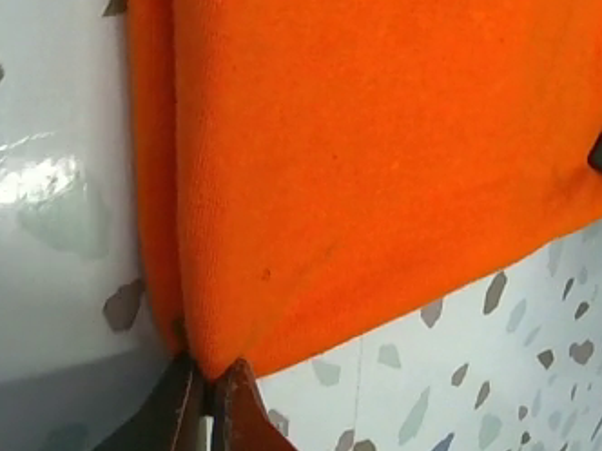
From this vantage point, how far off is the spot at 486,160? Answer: 20.3 centimetres.
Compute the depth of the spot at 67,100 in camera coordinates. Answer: 11.6 centimetres.
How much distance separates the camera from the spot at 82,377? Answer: 13.2 centimetres.
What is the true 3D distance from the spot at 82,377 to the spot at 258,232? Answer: 4.5 centimetres.
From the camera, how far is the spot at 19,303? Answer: 11.9 centimetres.
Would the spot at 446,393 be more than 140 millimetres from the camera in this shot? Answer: Yes.
